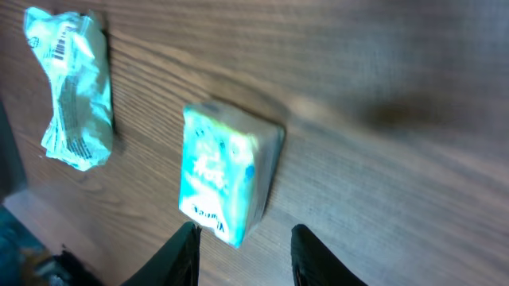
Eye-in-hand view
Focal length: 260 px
I'm trying to figure out where the teal tissue pack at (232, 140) is compared to the tips of the gripper fingers. Can you give me x, y, z in m? The axes follow the camera: x right, y down, z forward.
-0.009, -0.036, 0.022
What translation, in m, carries the fingertip point onto the teal packet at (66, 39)? Express it along the camera axes: x right, y down, z forward.
-0.124, -0.104, 0.077
